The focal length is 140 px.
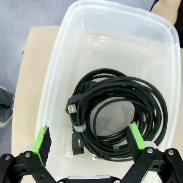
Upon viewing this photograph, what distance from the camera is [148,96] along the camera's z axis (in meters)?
0.232

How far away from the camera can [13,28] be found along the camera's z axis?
1262 mm

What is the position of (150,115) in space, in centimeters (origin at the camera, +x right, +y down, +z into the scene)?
(10.6, 4.3, 23.3)

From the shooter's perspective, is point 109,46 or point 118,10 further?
point 109,46

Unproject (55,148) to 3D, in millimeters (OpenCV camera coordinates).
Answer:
(-83, 132, 294)

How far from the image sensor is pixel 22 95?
0.309 meters

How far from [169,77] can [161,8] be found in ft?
0.939

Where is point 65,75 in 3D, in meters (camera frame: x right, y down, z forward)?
(-0.058, -0.034, 0.300)

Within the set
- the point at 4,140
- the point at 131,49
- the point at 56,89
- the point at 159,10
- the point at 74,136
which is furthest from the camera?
the point at 4,140

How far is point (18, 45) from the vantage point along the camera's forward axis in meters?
1.243

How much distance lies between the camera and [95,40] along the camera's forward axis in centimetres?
31.3

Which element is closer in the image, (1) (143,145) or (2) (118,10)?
(1) (143,145)

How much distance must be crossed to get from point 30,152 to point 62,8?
153.4 centimetres

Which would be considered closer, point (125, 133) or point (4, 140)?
point (125, 133)

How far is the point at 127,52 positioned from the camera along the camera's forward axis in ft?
1.028

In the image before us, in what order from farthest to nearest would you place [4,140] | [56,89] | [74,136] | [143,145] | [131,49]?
[4,140]
[131,49]
[74,136]
[56,89]
[143,145]

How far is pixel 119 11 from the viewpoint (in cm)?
22.3

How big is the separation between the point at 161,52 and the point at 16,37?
1462 mm

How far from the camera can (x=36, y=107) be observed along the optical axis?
0.307m

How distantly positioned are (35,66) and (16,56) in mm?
1145

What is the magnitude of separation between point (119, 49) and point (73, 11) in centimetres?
14.5

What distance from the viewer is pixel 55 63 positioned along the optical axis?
202 millimetres

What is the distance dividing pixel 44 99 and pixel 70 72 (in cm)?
13.0
